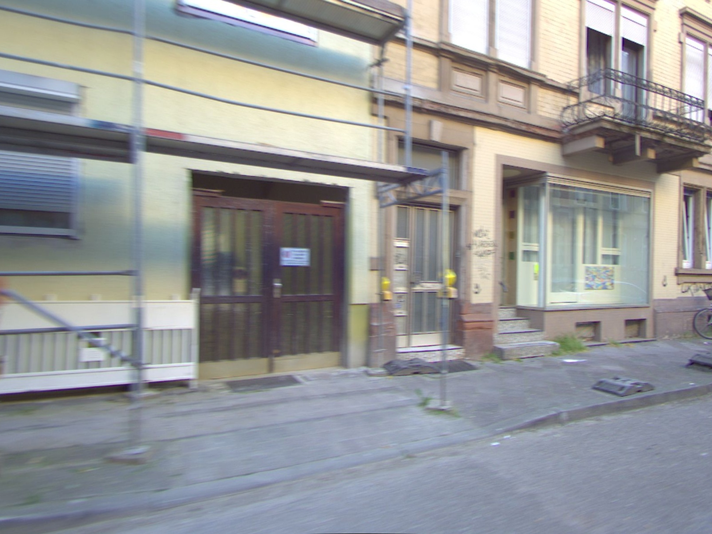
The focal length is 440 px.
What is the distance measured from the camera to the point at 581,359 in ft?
24.1

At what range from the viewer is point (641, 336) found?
9.44 meters

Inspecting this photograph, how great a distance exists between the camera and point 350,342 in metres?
6.47

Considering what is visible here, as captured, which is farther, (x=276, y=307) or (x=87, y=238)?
(x=276, y=307)

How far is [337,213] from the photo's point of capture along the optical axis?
6.56 meters

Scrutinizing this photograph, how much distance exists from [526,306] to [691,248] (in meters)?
5.55

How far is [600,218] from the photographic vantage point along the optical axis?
33.7 ft

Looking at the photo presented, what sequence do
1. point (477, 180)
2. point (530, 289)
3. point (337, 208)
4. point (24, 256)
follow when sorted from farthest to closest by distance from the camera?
point (530, 289) → point (477, 180) → point (337, 208) → point (24, 256)

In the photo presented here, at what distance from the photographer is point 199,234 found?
18.5 ft

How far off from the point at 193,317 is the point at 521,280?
6.33 metres

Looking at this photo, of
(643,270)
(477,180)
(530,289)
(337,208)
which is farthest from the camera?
(643,270)

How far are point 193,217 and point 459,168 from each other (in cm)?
428

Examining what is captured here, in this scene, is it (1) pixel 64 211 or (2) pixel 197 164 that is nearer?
(1) pixel 64 211

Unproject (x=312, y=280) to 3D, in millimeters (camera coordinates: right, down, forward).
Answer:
(-751, 218, 7675)

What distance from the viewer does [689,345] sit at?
8676 millimetres

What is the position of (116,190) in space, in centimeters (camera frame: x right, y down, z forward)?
(-274, -84, 510)

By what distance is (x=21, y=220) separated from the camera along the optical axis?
15.6 ft

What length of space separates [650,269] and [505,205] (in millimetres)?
3835

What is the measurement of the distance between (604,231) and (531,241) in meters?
2.65

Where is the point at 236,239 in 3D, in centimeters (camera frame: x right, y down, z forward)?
(-158, -35, 589)

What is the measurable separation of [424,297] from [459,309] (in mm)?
606

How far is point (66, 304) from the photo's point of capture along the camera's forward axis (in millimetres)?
4832

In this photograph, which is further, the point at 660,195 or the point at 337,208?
the point at 660,195
